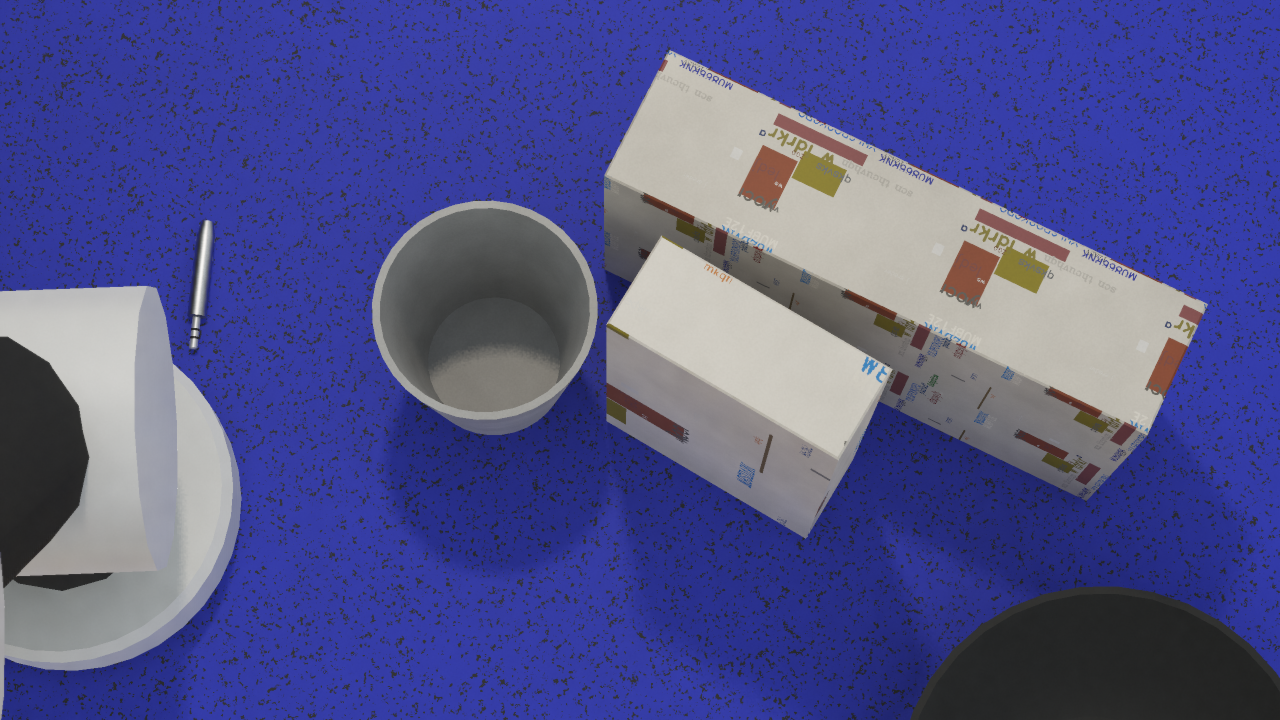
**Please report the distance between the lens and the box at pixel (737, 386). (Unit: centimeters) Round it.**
104 cm

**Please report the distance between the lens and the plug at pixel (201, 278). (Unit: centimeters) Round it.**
122 cm

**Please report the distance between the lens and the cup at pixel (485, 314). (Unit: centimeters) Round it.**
122 cm

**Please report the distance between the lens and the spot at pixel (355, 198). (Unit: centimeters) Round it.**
123 cm

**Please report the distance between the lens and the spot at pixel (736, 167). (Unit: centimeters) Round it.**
109 cm

